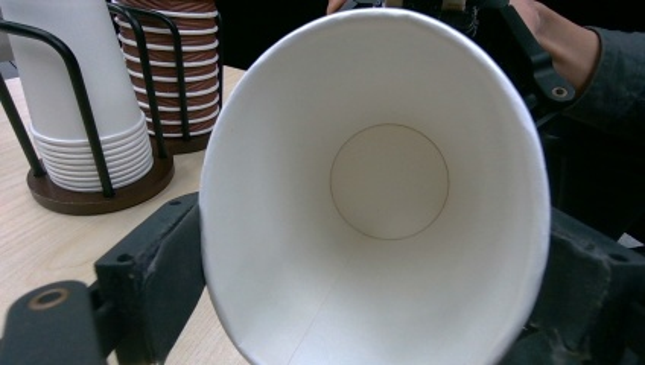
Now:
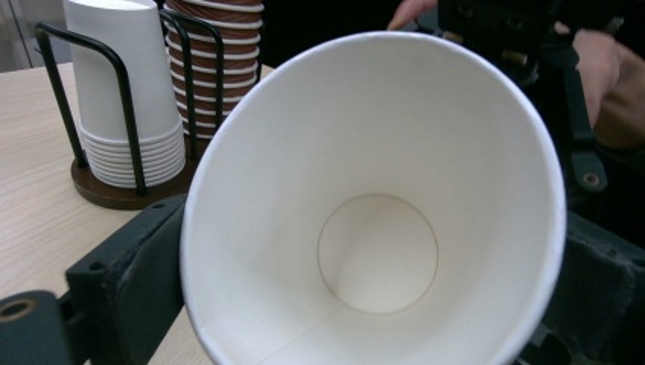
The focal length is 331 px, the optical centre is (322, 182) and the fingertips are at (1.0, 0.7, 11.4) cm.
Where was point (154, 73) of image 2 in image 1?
[108, 65]
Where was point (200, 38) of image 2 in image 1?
[154, 31]
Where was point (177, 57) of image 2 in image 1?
[132, 53]
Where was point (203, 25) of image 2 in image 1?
[156, 15]
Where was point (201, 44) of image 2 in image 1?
[157, 37]
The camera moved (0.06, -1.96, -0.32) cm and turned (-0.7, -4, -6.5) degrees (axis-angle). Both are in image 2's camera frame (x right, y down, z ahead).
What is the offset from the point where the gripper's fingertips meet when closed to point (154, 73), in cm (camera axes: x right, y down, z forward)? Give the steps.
Same point in image 1: (108, 65)
Lens distortion: small
Without the rotation = (108, 65) rotated by (0.7, 4, 6.5) degrees = (153, 44)
Shift in y = 44 - 73 = -29 px
Pixels from centre = 44 - 182 = -138 px
Depth = (focal length * move down - pixels from centre * move ahead) / shift = (331 * (-1.96) - (-138) * (-0.32)) / (-29) = (-648.76 - 44.16) / (-29) = -692.92 / (-29) = 23.9 cm
Right of the camera ≈ -12.3 cm
Down from the camera ≈ -8.0 cm
From the fingertips = (right, down, depth) - fingertips = (-12.3, -8.0, 23.9) - (1.0, 0.7, 11.4) = (-13.3, -8.7, 12.5) cm
Between the fingers? no
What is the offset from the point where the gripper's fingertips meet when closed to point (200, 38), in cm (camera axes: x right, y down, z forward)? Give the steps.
Same point in image 1: (154, 31)
Lens distortion: small
Without the rotation = (154, 31) rotated by (0.7, 4, 6.5) degrees = (199, 14)
Shift in y = 14 - 38 = -24 px
Pixels from centre = 14 - 182 = -168 px
Depth = (focal length * move down - pixels from centre * move ahead) / shift = (331 * (-1.96) - (-168) * (-0.32)) / (-24) = (-648.76 - 53.76) / (-24) = -702.52 / (-24) = 29.3 cm
Right of the camera ≈ -10.9 cm
Down from the camera ≈ -12.9 cm
From the fingertips = (right, down, depth) - fingertips = (-10.9, -12.9, 29.3) - (1.0, 0.7, 11.4) = (-11.9, -13.6, 17.9) cm
Between the fingers? no
